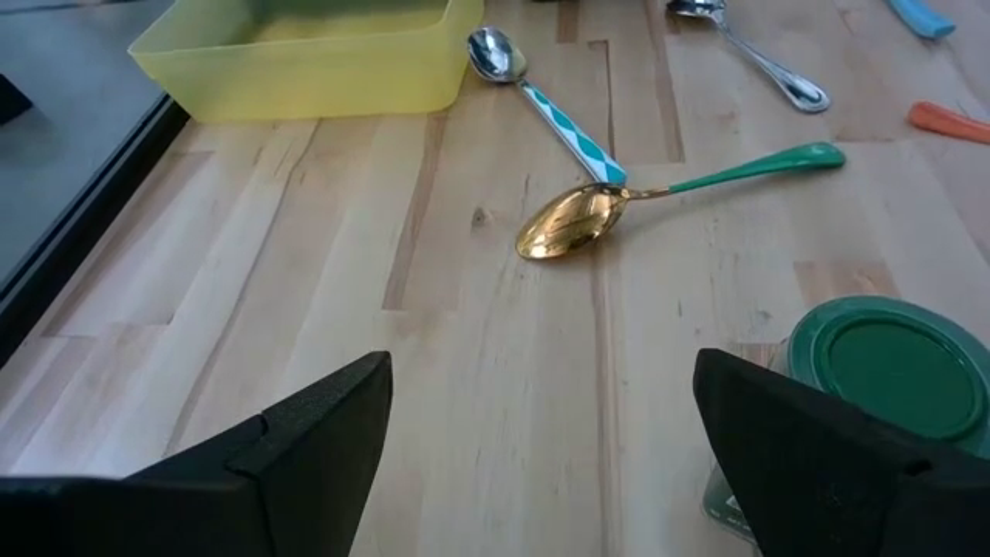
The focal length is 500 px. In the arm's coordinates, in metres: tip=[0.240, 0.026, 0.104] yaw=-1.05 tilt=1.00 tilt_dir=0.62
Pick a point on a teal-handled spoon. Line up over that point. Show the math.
Teal-handled spoon: pixel (573, 222)
Going straight down, the gripper lands at: (569, 505)
Offset right in the image ≈ 0.014 m
Offset up in the image ≈ 0.145 m
Image right, in the arm's axes = (cos(yaw), sin(yaw)) = (cos(-1.05), sin(-1.05)) = (0.498, -0.867)
Image up, in the arm's axes = (-sin(yaw), cos(yaw)) = (0.867, 0.498)
Move = offset right × image right + offset up × image up = 0.014 × (0.498, -0.867) + 0.145 × (0.867, 0.498) = (0.133, 0.060) m
Goal = tip + move = (0.240, 0.026) + (0.133, 0.060) = (0.373, 0.086) m
Length of the move = √(0.133² + 0.060²) = 0.146 m
Already lined up (within 0.02 m)? 0.146 ≥ 0.02, so no
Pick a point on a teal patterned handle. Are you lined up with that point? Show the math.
Teal patterned handle: pixel (604, 167)
Going straight down, the gripper lands at: (569, 505)
Offset right in the image ≈ 0.036 m
Offset up in the image ≈ 0.188 m
Image right, in the arm's axes = (cos(yaw), sin(yaw)) = (cos(-1.05), sin(-1.05)) = (0.498, -0.867)
Image up, in the arm's axes = (-sin(yaw), cos(yaw)) = (0.867, 0.498)
Move = offset right × image right + offset up × image up = 0.036 × (0.498, -0.867) + 0.188 × (0.867, 0.498) = (0.181, 0.062) m
Goal = tip + move = (0.240, 0.026) + (0.181, 0.062) = (0.421, 0.088) m
Length of the move = √(0.181² + 0.062²) = 0.191 m
Lined up (within 0.02 m)? 0.191 ≥ 0.02, so no
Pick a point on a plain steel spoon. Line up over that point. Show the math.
Plain steel spoon: pixel (806, 95)
Going straight down, the gripper lands at: (569, 505)
Offset right in the image ≈ 0.176 m
Offset up in the image ≈ 0.244 m
Image right, in the arm's axes = (cos(yaw), sin(yaw)) = (cos(-1.05), sin(-1.05)) = (0.498, -0.867)
Image up, in the arm's axes = (-sin(yaw), cos(yaw)) = (0.867, 0.498)
Move = offset right × image right + offset up × image up = 0.176 × (0.498, -0.867) + 0.244 × (0.867, 0.498) = (0.299, -0.031) m
Goal = tip + move = (0.240, 0.026) + (0.299, -0.031) = (0.539, -0.005) m
Length of the move = √(0.299² + (-0.031)²) = 0.301 m
Already lined up (within 0.02 m)? 0.301 ≥ 0.02, so no
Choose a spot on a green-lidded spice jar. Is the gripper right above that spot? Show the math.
Green-lidded spice jar: pixel (874, 350)
Going straight down, the gripper lands at: (569, 505)
Offset right in the image ≈ 0.077 m
Offset up in the image ≈ 0.007 m
Image right, in the arm's axes = (cos(yaw), sin(yaw)) = (cos(-1.05), sin(-1.05)) = (0.498, -0.867)
Image up, in the arm's axes = (-sin(yaw), cos(yaw)) = (0.867, 0.498)
Move = offset right × image right + offset up × image up = 0.077 × (0.498, -0.867) + 0.007 × (0.867, 0.498) = (0.044, -0.063) m
Goal = tip + move = (0.240, 0.026) + (0.044, -0.063) = (0.284, -0.037) m
Length of the move = √(0.044² + (-0.063)²) = 0.077 m
Lined up (within 0.02 m)? 0.077 ≥ 0.02, so no
